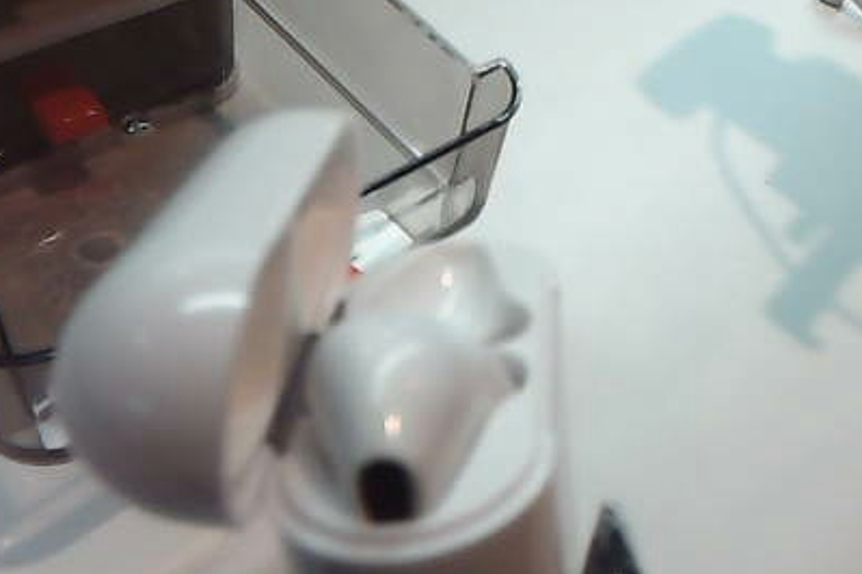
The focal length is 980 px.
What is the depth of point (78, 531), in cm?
23.7
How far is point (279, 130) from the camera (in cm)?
8.4
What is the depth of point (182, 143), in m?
0.33
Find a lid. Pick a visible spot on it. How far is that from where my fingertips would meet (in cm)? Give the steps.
Where the fingertips would meet: pixel (479, 548), depth ≈ 9.5 cm
Lid: pixel (176, 348), depth ≈ 6.1 cm
Forward = object depth - fingertip depth = 6.1 - 9.5 = -3.4 cm
Right of the fingertips ≈ -1.6 cm
Down from the fingertips ≈ -2.6 cm
Straight-line distance = √(forward² + right² + down²) = √((-3.4)² + (-1.6)² + (-2.6)²) = 4.6 cm
